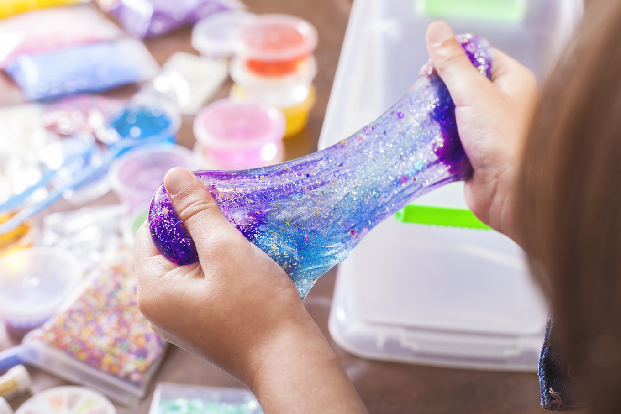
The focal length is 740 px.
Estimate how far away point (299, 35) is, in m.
0.634
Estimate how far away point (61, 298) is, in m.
0.483
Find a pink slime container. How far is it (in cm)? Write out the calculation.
Pixel: (239, 133)
Edge pixels: (194, 131), (284, 135)
Span in pixels = √((284 − 194)² + (135 − 131)²) = 90 px
True span ≈ 7.0 cm
Distance from the camera = focal length × true span ÷ span in pixels = 740 × 7.0 ÷ 90 = 57.6 cm
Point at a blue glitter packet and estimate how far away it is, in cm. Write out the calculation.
Pixel: (82, 69)
Edge pixels: (13, 79), (153, 60)
Span in pixels = √((153 − 13)² + (79 − 60)²) = 141 px
True span ≈ 12.5 cm
Distance from the camera = focal length × true span ÷ span in pixels = 740 × 12.5 ÷ 141 = 65.6 cm
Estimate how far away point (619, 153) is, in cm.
26.6
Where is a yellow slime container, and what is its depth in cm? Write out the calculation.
Pixel: (289, 112)
Edge pixels: (230, 93), (308, 115)
Span in pixels = √((308 − 230)² + (115 − 93)²) = 81 px
True span ≈ 6.7 cm
Distance from the camera = focal length × true span ÷ span in pixels = 740 × 6.7 ÷ 81 = 61.2 cm
